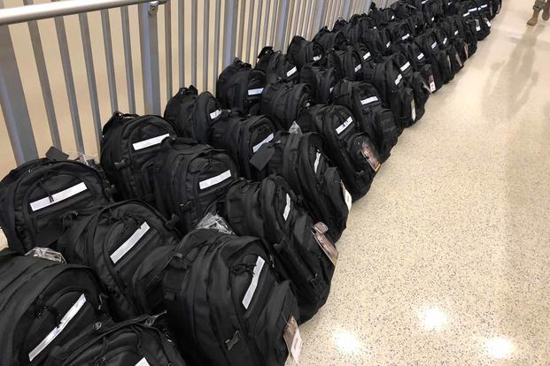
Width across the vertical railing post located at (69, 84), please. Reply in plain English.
Close to 0.02m.

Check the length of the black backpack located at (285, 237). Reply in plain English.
Around 0.39m, longest side.

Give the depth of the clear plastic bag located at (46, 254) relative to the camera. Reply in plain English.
Its depth is about 1.26m.

